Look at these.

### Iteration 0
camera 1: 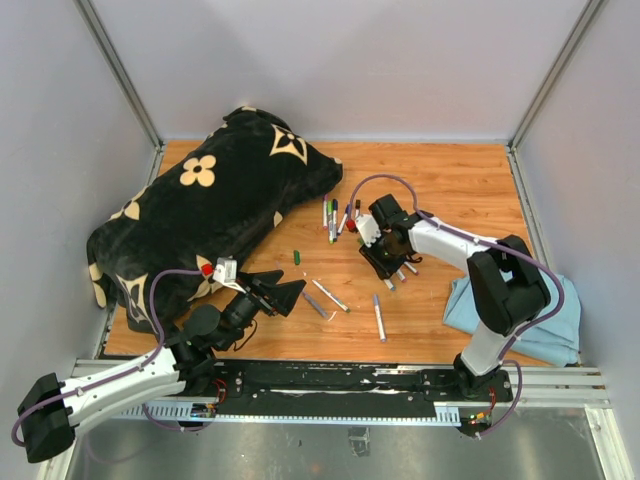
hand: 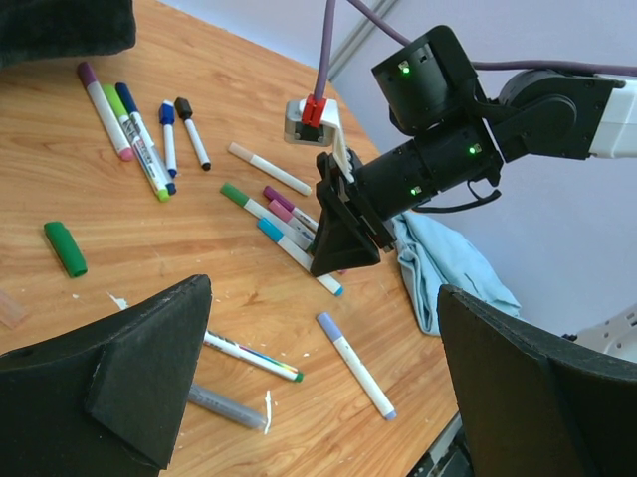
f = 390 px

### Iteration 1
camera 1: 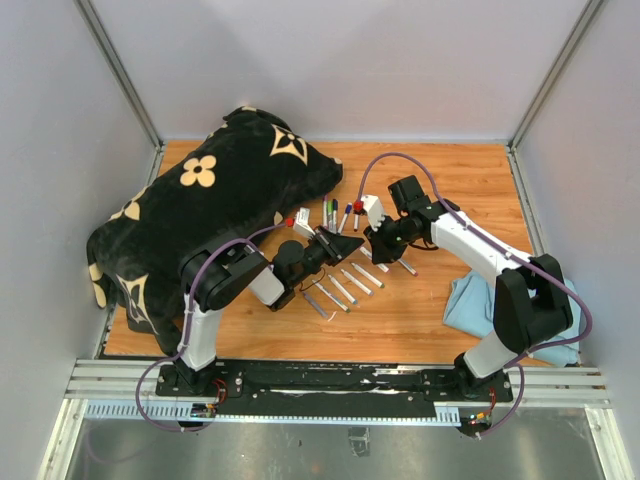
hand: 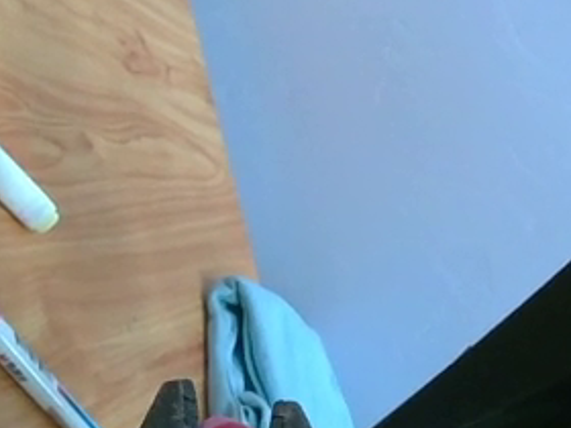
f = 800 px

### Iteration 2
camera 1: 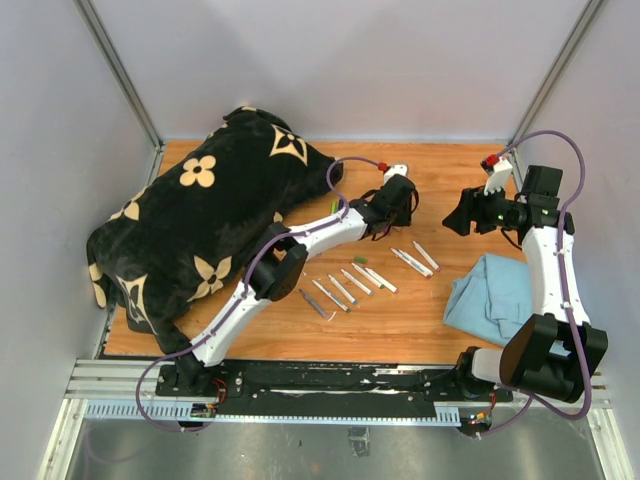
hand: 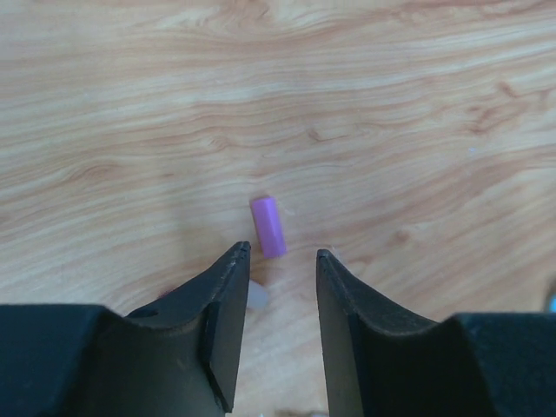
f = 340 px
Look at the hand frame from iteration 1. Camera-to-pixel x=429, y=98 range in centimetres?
About 66.8 cm
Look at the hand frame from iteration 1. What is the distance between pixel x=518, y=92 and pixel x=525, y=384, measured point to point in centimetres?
About 52.9 cm
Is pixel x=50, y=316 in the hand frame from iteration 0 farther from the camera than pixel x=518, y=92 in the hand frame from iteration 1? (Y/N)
N
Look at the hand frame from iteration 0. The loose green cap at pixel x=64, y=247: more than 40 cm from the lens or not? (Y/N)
N
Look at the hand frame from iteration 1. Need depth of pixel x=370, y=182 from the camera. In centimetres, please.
About 67.8 cm
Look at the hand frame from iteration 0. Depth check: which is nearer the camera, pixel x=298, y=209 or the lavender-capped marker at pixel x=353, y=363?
The lavender-capped marker at pixel x=353, y=363
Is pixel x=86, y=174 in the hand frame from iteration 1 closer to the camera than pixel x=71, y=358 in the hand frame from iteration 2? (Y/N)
N
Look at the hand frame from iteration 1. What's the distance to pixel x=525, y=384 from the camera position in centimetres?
About 16.1 cm
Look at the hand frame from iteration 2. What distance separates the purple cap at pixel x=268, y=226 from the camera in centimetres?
About 17.6 cm
